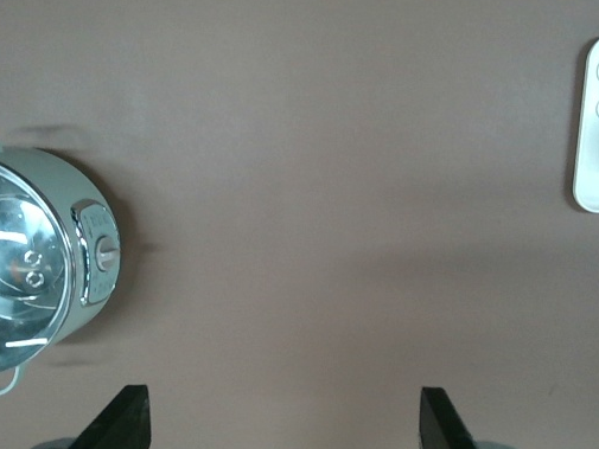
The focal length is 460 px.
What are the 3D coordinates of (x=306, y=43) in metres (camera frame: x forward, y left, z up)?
(0.575, -0.009, 0.224)

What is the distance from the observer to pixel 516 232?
60.1 centimetres

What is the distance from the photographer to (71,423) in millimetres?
658

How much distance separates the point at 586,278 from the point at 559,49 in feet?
0.995

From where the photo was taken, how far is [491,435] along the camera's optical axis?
2.108 feet

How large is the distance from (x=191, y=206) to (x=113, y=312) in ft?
0.606

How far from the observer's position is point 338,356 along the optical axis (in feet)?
2.072

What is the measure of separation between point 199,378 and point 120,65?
0.428 meters

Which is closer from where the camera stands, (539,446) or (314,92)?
(314,92)

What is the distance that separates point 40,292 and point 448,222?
52.0cm

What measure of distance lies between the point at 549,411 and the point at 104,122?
0.727 metres

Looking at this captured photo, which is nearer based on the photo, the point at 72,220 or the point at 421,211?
the point at 72,220

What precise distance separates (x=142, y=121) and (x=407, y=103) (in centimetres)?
33.7

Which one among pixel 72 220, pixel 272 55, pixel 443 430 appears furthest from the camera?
pixel 272 55

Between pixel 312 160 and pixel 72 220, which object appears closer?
pixel 72 220

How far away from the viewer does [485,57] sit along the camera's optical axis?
0.571 metres

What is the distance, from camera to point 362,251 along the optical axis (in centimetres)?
61.0

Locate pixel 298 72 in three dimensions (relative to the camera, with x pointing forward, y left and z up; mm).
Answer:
(580, 1, 189)

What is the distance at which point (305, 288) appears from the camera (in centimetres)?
61.9

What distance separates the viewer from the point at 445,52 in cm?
57.2

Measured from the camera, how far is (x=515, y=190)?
59.3 cm

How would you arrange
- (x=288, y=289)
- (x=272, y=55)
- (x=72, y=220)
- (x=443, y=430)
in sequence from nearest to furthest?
(x=443, y=430), (x=72, y=220), (x=272, y=55), (x=288, y=289)

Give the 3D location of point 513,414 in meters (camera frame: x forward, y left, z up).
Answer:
(0.637, -0.306, -0.272)
